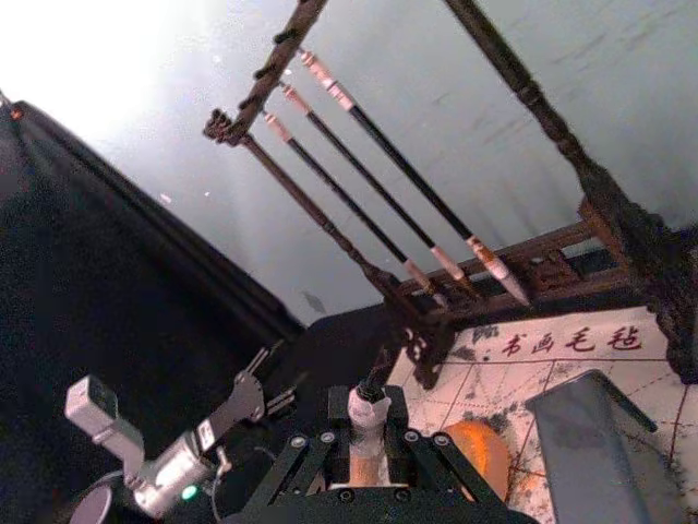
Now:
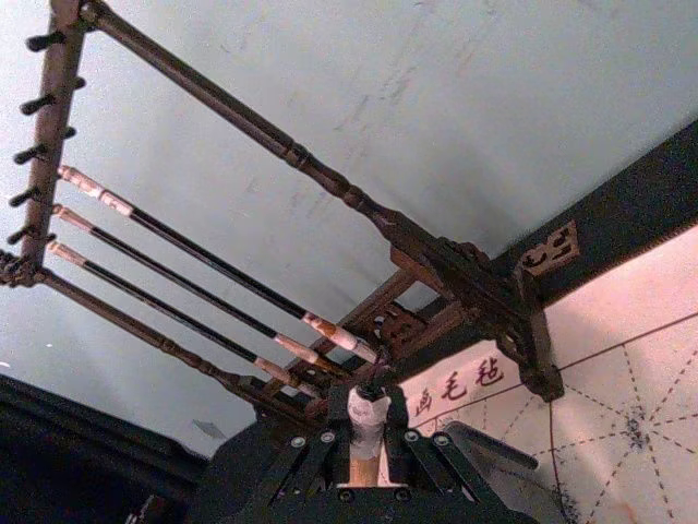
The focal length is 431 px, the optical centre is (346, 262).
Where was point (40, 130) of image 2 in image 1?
[297, 15]
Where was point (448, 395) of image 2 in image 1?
[573, 346]
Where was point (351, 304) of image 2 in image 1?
[491, 229]
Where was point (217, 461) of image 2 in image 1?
[313, 331]
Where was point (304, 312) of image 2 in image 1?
[470, 235]
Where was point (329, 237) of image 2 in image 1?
[498, 167]
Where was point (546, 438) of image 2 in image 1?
[673, 412]
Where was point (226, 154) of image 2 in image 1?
[428, 63]
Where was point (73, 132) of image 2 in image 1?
[315, 19]
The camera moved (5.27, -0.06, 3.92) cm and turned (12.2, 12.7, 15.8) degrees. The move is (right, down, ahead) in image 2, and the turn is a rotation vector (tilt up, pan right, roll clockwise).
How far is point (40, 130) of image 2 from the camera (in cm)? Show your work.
Match in image 1: (297, 15)
Lens distortion: small
Without the rotation = (297, 15) rotated by (-12.2, -12.7, -15.8) degrees = (153, 147)
Disparity in x = 153 - 40 = 113 px
Pixels from centre = 153 - 346 = -193 px
Depth = (focal length * move right - pixels from centre * move ahead) / disparity = (431 * 5.27 - (-193) * 3.92) / 113 = (2271.37 - (-756.56)) / 113 = 3027.93 / 113 = 26.8 cm
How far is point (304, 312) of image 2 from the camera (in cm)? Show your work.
Match in image 1: (470, 235)
Lens distortion: small
Without the rotation = (470, 235) rotated by (-12.2, -12.7, -15.8) degrees = (373, 307)
Disparity in x = 373 - 304 = 69 px
Pixels from centre = 373 - 346 = 27 px
Depth = (focal length * move right - pixels from centre * move ahead) / disparity = (431 * 5.27 - 27 * 3.92) / 69 = (2271.37 - 105.84) / 69 = 2165.53 / 69 = 31.4 cm
